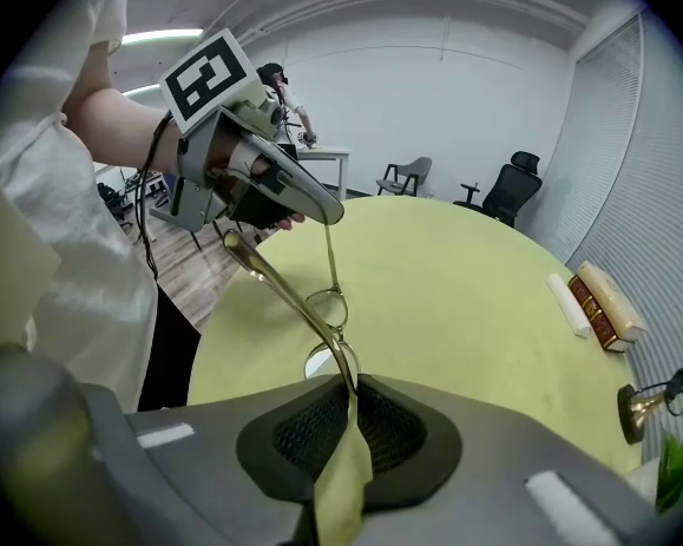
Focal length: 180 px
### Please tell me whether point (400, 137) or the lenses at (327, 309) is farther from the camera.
point (400, 137)

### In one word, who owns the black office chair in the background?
Unknown

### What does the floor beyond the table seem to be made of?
Wood or wood-look planks

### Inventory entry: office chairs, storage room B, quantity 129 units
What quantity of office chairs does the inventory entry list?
The entry lists 129 units.

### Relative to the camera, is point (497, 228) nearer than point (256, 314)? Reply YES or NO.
NO

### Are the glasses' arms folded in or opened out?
The arms of the glasses are opened out.

